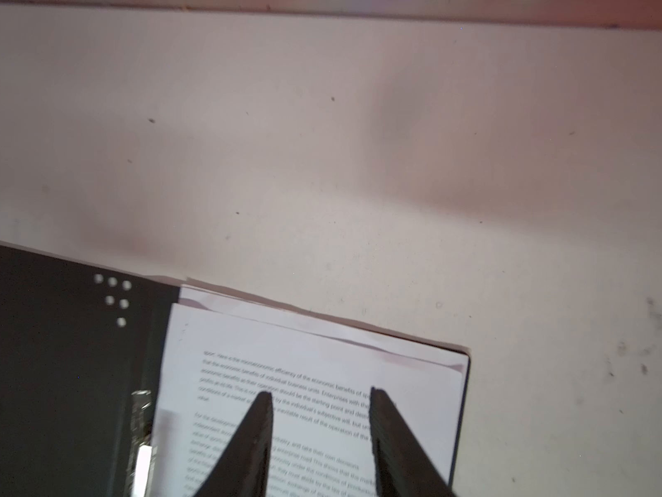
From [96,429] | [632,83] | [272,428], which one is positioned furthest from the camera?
[96,429]

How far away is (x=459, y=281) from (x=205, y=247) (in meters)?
0.187

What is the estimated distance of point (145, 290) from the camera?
0.729 ft

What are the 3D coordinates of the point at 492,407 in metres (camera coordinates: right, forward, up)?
(0.100, 0.180, -0.093)

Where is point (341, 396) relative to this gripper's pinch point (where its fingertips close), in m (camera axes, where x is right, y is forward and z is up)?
(0.012, 0.099, -0.046)

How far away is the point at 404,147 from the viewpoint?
0.194 metres

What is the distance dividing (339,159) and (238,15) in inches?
5.53

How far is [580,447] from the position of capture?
0.564ft

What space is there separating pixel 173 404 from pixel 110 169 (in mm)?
193

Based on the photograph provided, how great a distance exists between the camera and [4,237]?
25.1 cm

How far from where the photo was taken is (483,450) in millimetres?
180

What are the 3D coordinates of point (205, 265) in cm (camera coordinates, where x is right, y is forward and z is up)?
(-10.0, 21.5, -1.2)

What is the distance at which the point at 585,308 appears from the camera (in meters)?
0.174

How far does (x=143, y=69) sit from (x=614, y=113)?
0.344m

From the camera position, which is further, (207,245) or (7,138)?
(7,138)

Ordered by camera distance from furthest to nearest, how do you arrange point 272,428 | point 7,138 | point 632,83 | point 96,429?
point 7,138, point 96,429, point 632,83, point 272,428

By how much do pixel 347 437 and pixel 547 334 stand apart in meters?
0.141

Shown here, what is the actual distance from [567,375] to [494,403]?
0.045 metres

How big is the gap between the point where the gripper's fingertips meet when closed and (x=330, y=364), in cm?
10.4

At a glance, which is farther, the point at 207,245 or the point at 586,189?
the point at 207,245

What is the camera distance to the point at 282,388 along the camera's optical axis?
0.658 ft

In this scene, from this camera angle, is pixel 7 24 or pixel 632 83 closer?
pixel 632 83

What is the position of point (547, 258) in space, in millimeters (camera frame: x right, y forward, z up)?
(132, 178, -6)

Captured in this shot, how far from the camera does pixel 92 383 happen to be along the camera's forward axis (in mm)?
228

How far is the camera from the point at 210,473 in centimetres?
6.1

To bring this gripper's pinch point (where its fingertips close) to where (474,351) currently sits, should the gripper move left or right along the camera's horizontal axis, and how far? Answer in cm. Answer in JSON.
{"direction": "right", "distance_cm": 9.7}

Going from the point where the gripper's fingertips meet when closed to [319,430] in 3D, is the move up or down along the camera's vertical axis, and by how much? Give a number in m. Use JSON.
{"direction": "down", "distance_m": 0.069}
